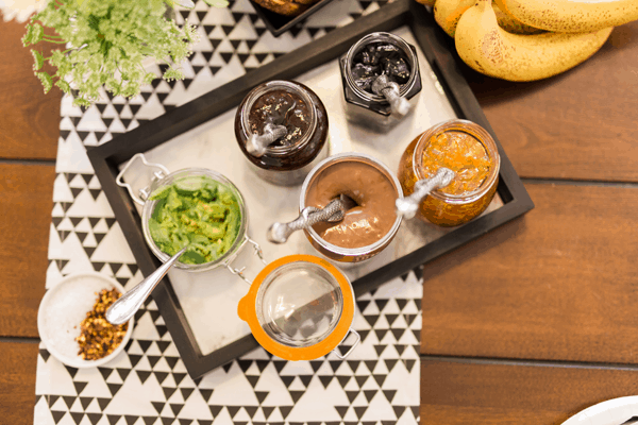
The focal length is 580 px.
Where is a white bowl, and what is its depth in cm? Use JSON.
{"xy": [71, 315], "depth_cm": 58.1}
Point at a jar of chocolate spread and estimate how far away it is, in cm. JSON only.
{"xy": [357, 219], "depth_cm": 47.7}
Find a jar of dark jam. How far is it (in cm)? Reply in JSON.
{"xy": [296, 123], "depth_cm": 48.2}
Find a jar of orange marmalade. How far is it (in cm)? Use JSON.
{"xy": [465, 166], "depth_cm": 48.3}
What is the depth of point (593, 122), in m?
0.585
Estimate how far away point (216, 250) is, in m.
0.517
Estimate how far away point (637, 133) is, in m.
0.585
